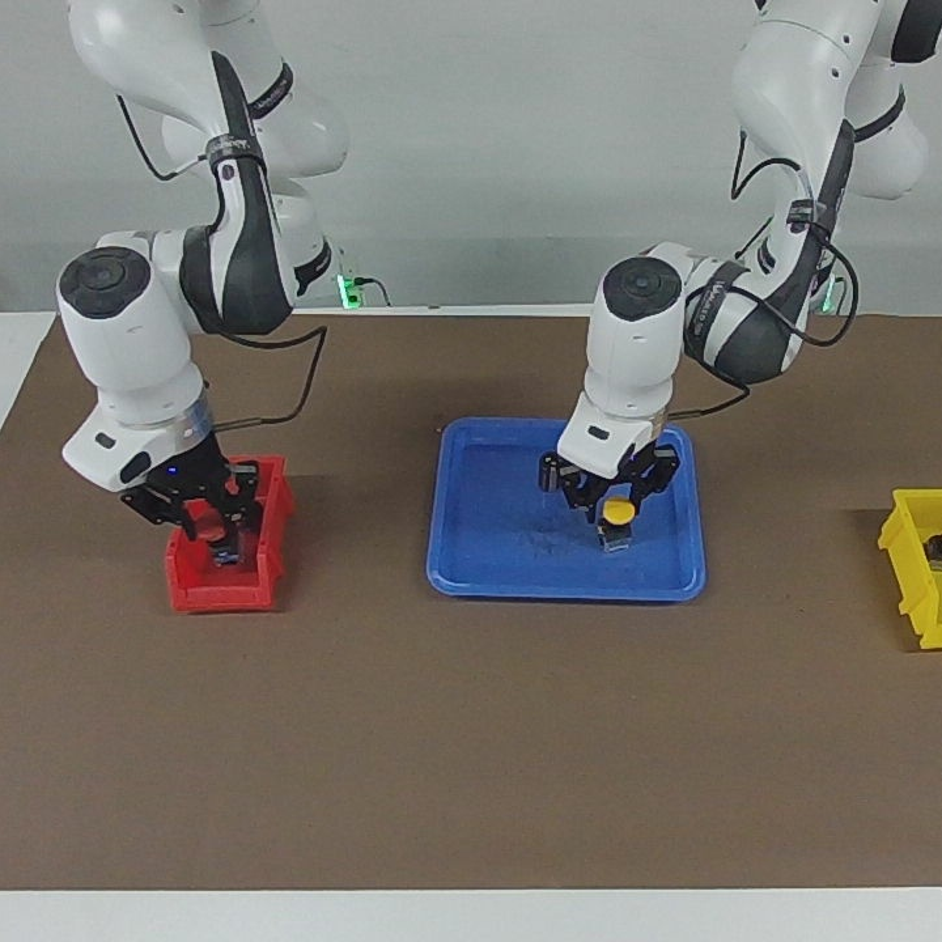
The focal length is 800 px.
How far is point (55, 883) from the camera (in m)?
0.777
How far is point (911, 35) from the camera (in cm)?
81.1
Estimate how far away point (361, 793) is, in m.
0.834
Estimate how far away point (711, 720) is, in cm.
88.5
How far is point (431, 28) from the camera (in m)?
1.493
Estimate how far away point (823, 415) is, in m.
1.135
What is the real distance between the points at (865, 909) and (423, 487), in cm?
67.7
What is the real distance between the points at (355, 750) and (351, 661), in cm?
10.2
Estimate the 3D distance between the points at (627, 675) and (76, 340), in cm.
63.7
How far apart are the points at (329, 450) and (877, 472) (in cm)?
73.8
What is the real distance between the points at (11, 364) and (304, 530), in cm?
54.3
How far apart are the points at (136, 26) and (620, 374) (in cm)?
51.8
